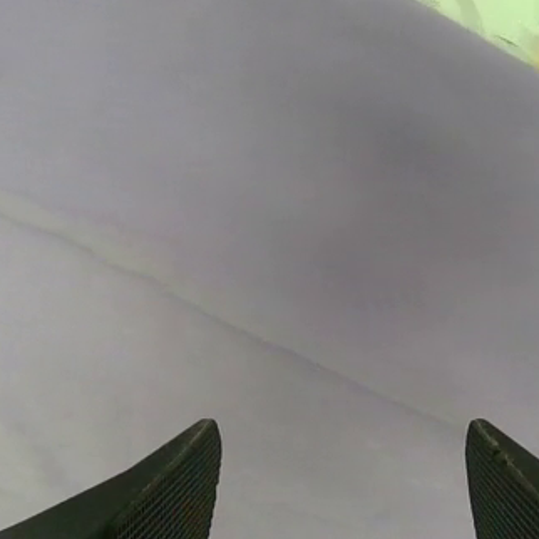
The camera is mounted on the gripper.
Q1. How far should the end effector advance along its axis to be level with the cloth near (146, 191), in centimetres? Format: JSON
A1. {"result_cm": 9.6}

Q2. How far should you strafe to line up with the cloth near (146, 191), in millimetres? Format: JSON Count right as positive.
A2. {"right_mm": -65}

